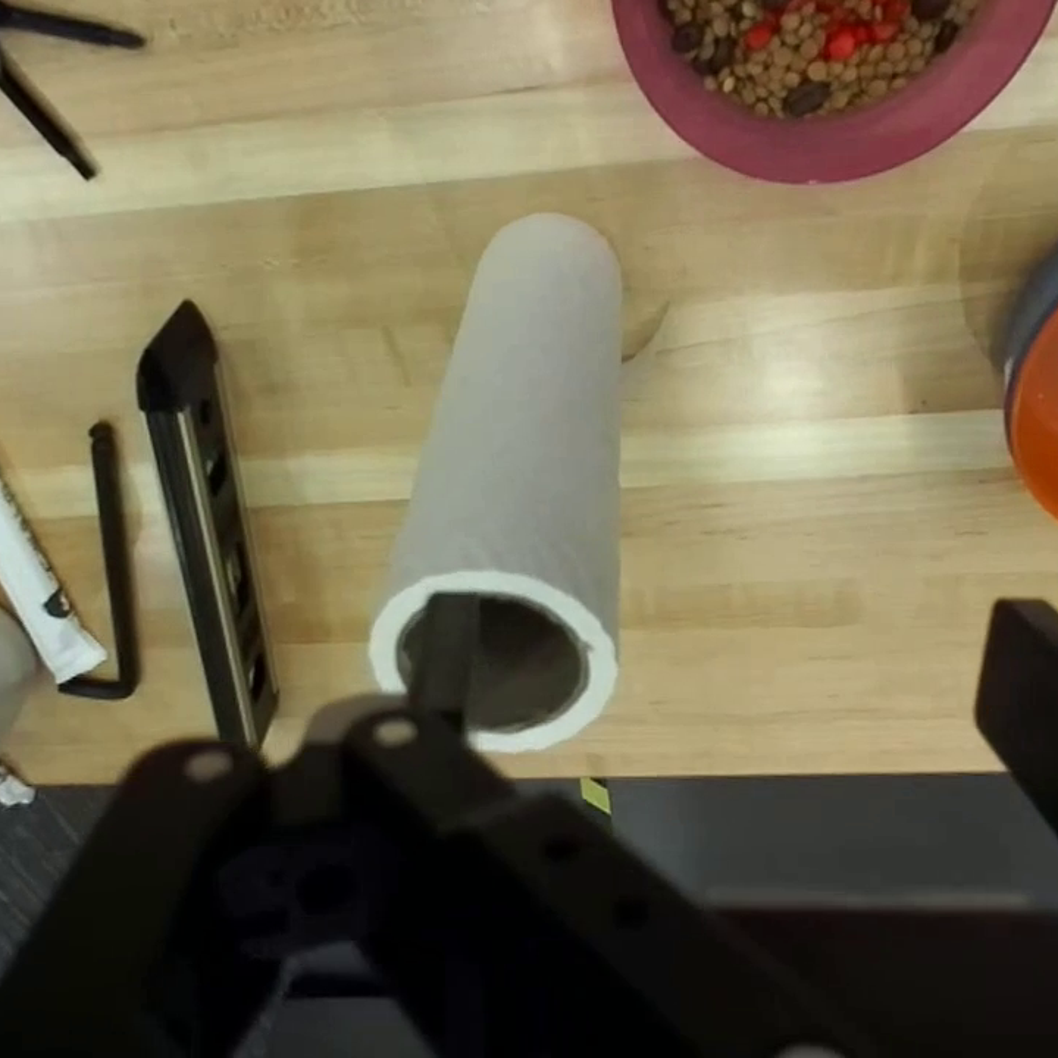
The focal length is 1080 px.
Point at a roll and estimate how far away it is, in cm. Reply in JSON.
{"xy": [510, 526], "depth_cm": 22.1}
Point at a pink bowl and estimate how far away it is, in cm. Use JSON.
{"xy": [836, 149], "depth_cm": 32.3}
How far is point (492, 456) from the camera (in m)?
0.24
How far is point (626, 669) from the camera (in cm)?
49.9
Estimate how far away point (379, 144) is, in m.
0.37
